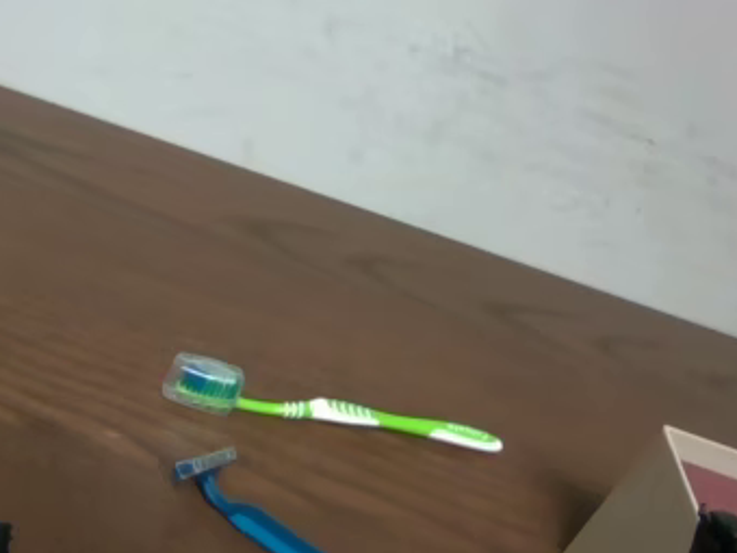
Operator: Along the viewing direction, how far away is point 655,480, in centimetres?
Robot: 29.6
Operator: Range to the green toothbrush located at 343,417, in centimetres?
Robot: 37.1
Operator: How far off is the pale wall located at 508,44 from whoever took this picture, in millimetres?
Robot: 556
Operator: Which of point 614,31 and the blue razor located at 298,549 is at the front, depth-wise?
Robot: blue razor located at 298,549
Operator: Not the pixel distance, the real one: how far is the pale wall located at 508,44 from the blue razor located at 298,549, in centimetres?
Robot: 42.1
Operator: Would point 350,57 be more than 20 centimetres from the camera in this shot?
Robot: yes
